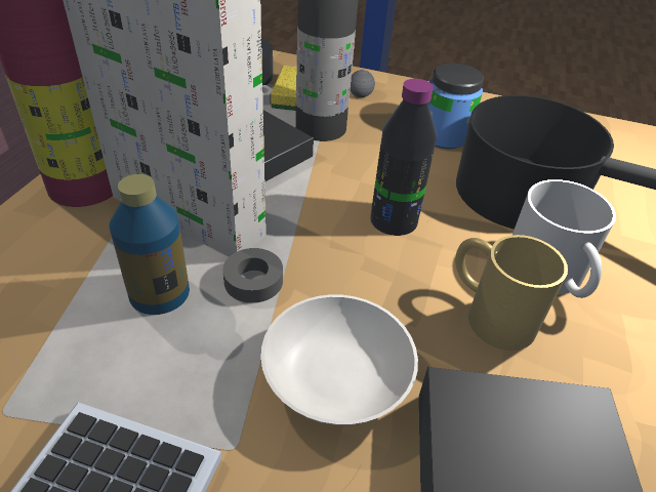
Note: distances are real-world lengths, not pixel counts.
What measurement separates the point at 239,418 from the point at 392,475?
13.4cm

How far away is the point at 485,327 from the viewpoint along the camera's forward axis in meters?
0.539

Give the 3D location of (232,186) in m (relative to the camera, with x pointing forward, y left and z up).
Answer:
(0.540, 0.093, 0.058)

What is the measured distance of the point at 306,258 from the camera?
620mm

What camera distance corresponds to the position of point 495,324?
0.527 meters

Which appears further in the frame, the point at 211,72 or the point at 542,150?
the point at 542,150

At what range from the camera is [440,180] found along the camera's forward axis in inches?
29.36

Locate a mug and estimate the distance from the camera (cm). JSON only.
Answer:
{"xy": [507, 299], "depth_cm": 50.2}

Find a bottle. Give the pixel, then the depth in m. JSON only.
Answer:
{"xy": [149, 247], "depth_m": 0.490}

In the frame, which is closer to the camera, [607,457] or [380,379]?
[607,457]

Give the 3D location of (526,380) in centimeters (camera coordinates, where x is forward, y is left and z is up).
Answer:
(46.2, -16.5, -11.2)

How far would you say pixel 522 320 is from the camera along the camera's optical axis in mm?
512

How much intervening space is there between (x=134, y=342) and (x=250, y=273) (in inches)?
5.46

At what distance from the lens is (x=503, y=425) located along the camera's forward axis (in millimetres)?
430

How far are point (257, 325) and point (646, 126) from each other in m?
0.724

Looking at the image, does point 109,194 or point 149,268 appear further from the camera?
point 109,194

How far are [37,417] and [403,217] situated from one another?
0.413 metres

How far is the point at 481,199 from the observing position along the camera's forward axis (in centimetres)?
68.3

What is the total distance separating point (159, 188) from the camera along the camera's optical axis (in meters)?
0.611
